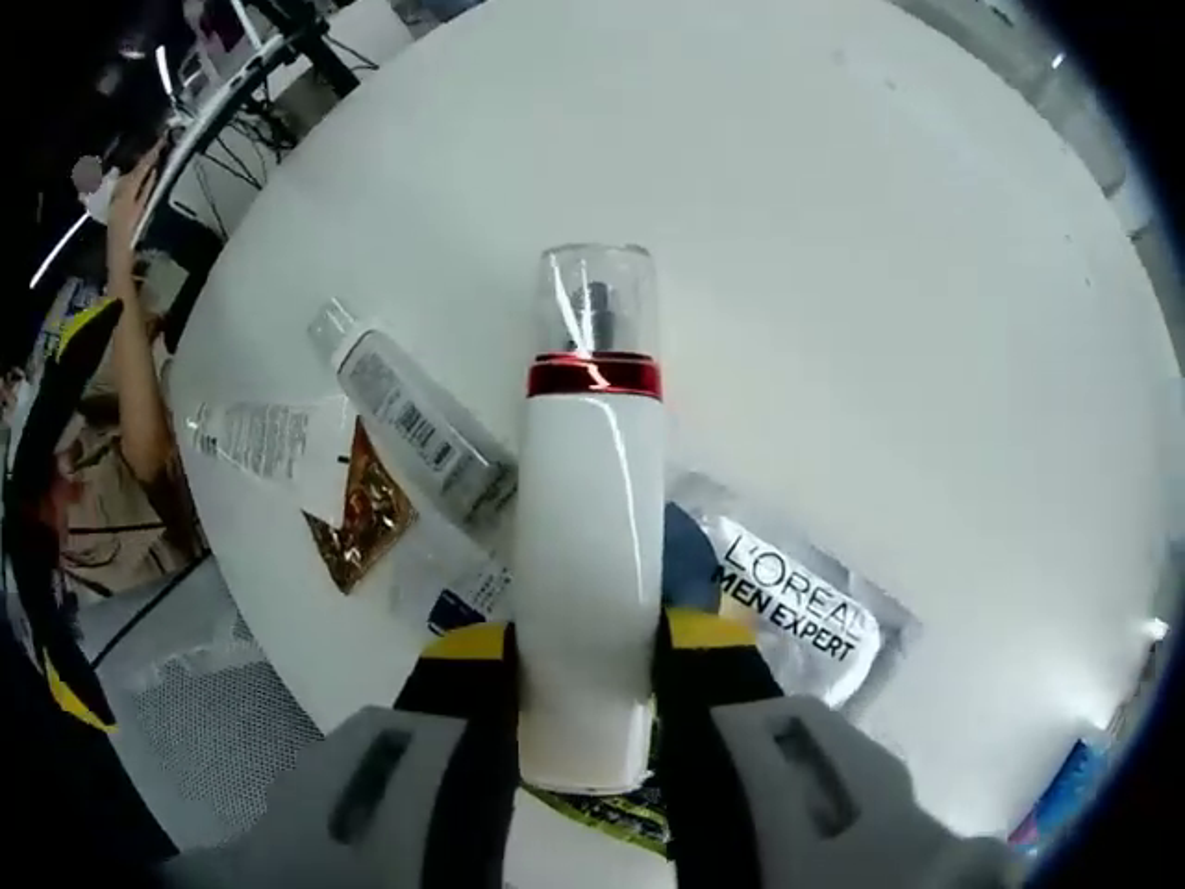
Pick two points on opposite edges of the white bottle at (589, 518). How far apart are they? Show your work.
Physical size ≈ 3.5 cm
Endpoints: (517, 516), (661, 521)
Apparent size = √((661 - 517)² + (521 - 516)²) = 144 px
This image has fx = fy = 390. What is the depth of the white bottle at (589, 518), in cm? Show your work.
Distance from the camera = focal length · physical size / apparent size = 390 · 3.5 / 144 = 9.5 cm
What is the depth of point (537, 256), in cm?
14.7
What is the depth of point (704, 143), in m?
0.139
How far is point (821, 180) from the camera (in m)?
0.126
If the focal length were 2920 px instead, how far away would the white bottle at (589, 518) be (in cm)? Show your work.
Distance from the camera = focal length · physical size / apparent size = 2920 · 3.5 / 144 = 71.0 cm
